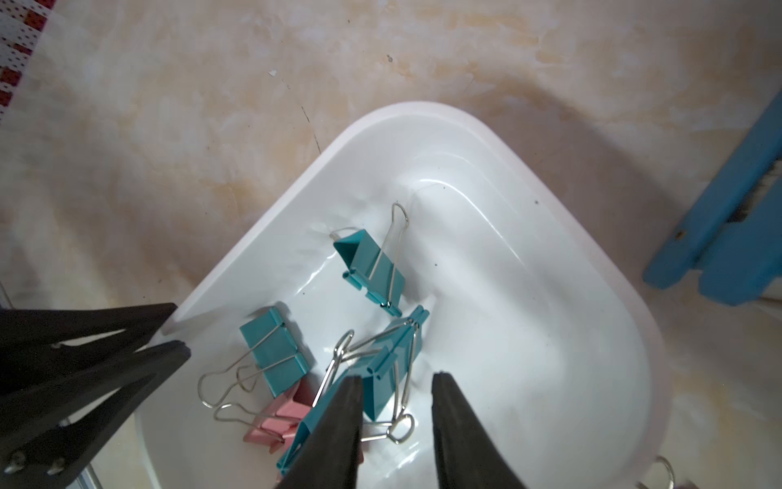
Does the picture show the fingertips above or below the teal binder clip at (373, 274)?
Below.
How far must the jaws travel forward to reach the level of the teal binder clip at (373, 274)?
Approximately 0.062 meters.
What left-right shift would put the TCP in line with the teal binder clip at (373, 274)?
Left: 0.012 meters.
